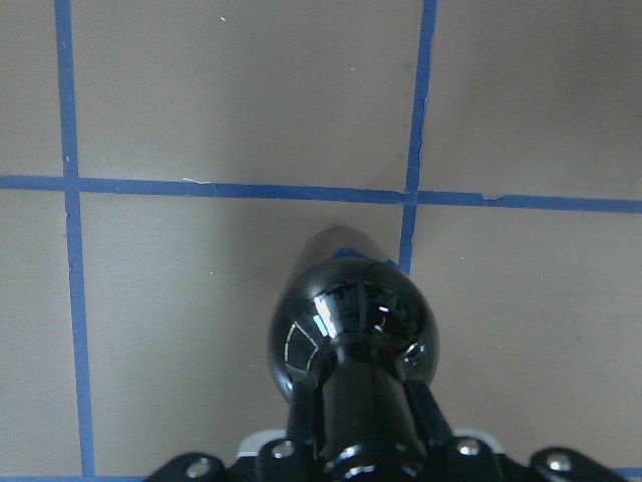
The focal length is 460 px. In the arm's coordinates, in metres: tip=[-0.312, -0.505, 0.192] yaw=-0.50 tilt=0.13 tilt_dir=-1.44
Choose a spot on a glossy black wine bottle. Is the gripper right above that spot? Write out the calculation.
Glossy black wine bottle: at (352, 322)
Going straight down, the gripper lands at: (320, 265)
Error right in the picture ~ 0.001 m
Error up in the picture ~ 0.022 m, ignoring height (the point only appears below the landing spot because of the viewpoint)
Picture right, in the arm's axes = (cos(yaw), sin(yaw)) = (cos(-0.50), sin(-0.50)) = (0.878, -0.479)
Picture up, in the arm's axes = (-sin(yaw), cos(yaw)) = (0.479, 0.878)
Move = error right * picture right + error up * picture up = 0.001 * (0.878, -0.479) + 0.022 * (0.479, 0.878) = (0.011, 0.019) m
New position = tip + move = (-0.312, -0.505) + (0.011, 0.019) = (-0.301, -0.486) m
Distance to move = sqrt(0.011**2 + 0.019**2) = 0.022 m
Lined up (within 0.02 m)? 0.022 >= 0.02, so no
